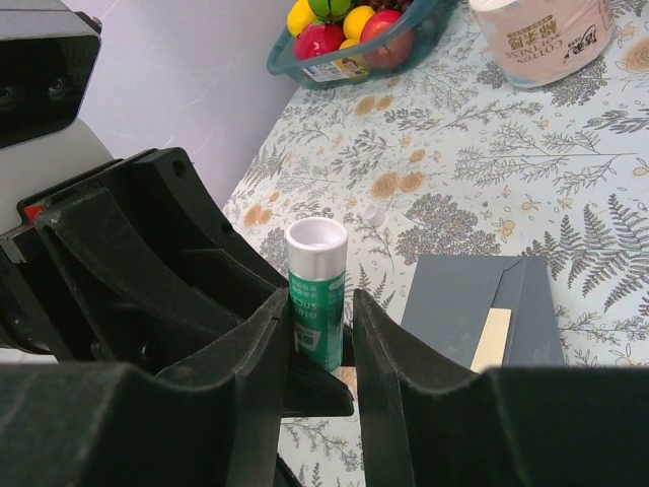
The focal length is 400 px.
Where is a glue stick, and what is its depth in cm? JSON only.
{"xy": [316, 240], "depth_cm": 13.0}
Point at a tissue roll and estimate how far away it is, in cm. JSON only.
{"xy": [539, 40], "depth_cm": 37.3}
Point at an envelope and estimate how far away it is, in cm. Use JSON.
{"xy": [456, 289], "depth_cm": 38.3}
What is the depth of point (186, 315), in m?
0.13
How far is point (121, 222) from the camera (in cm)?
13.1
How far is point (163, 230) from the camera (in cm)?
16.7
